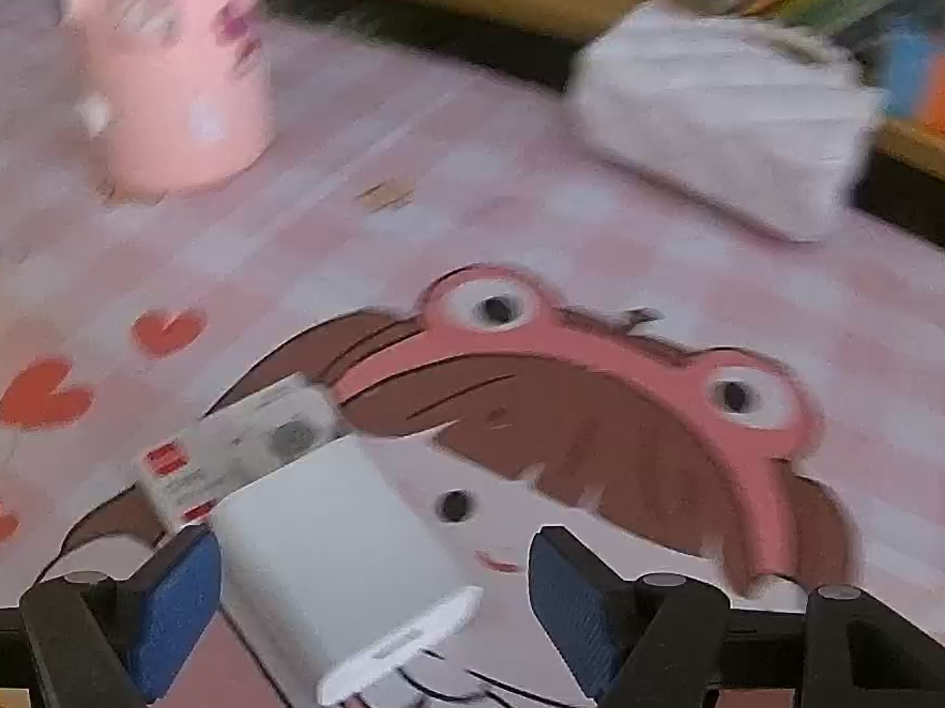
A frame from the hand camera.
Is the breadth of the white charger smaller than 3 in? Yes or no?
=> yes
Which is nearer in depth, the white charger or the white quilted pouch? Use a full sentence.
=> Comparing how far the white charger and the white quilted pouch are from the camera, the nearer is the white charger.
